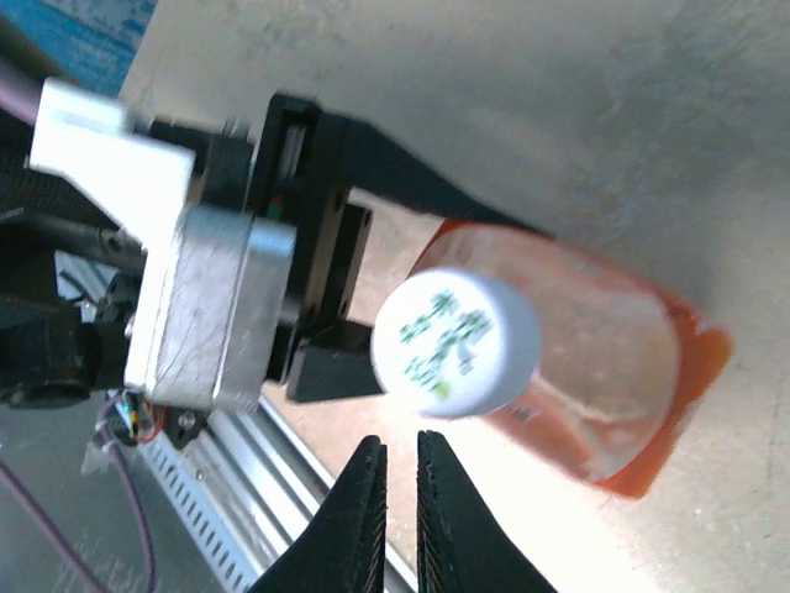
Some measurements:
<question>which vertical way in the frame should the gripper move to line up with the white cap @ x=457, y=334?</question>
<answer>Up</answer>
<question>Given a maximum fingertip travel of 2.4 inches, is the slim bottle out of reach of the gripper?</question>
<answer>Nope</answer>
